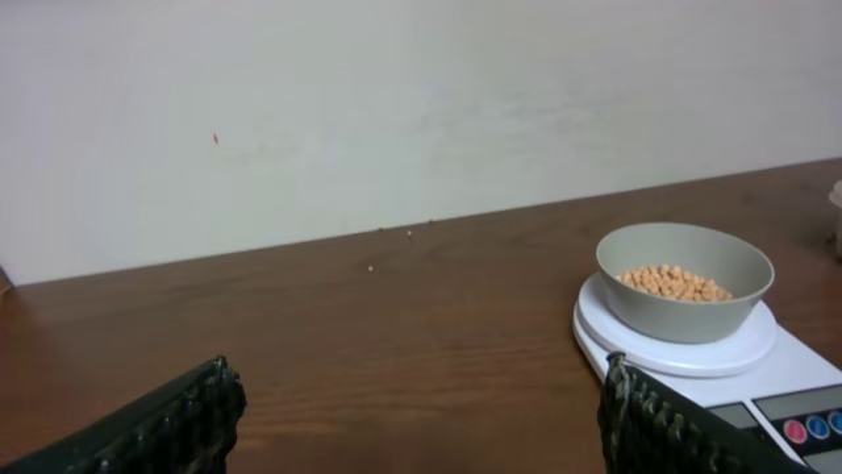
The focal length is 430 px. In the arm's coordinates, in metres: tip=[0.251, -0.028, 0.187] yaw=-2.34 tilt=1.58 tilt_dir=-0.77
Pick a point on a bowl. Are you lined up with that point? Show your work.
Bowl: pixel (708, 252)
Where the gripper would land, going straight down: below the image
Offset right in the image ~ 0.223 m
Offset up in the image ~ 0.244 m
Image right, in the arm's axes = (cos(yaw), sin(yaw)) = (cos(-2.34), sin(-2.34)) = (-0.696, -0.718)
Image up, in the arm's axes = (-sin(yaw), cos(yaw)) = (0.718, -0.696)
Move = offset right * image right + offset up * image up = 0.223 * (-0.696, -0.718) + 0.244 * (0.718, -0.696) = (0.020, -0.330) m
Goal = tip + move = (0.251, -0.028) + (0.020, -0.330) = (0.271, -0.358) m
Length of the move = sqrt(0.020**2 + (-0.330)**2) = 0.331 m
Lined up (within 0.02 m)? 0.331 >= 0.02, so no
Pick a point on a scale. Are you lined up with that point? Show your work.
Scale: pixel (753, 375)
Where the gripper would land, going straight down: below the image
Offset right in the image ~ 0.209 m
Offset up in the image ~ 0.154 m
Image right, in the arm's axes = (cos(yaw), sin(yaw)) = (cos(-2.34), sin(-2.34)) = (-0.696, -0.718)
Image up, in the arm's axes = (-sin(yaw), cos(yaw)) = (0.718, -0.696)
Move = offset right * image right + offset up * image up = 0.209 * (-0.696, -0.718) + 0.154 * (0.718, -0.696) = (-0.035, -0.257) m
Goal = tip + move = (0.251, -0.028) + (-0.035, -0.257) = (0.216, -0.285) m
Length of the move = sqrt((-0.035)**2 + (-0.257)**2) = 0.259 m
Lined up (within 0.02 m)? 0.259 >= 0.02, so no
